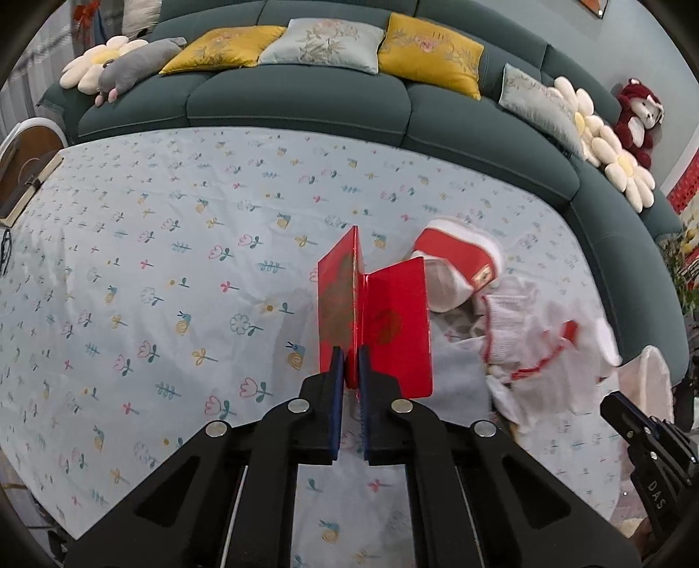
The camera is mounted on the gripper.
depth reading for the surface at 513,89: 71.5 cm.
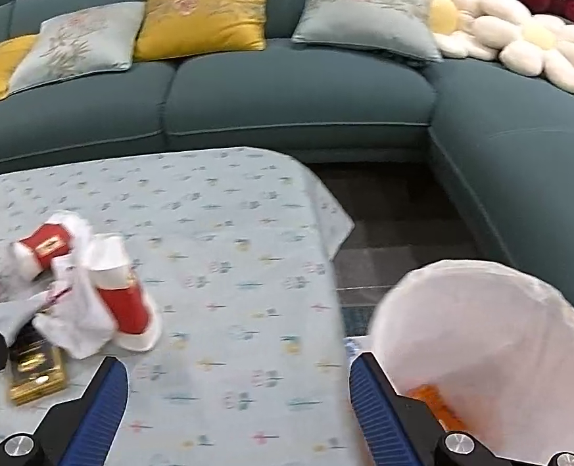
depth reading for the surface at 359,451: 26.6 cm.
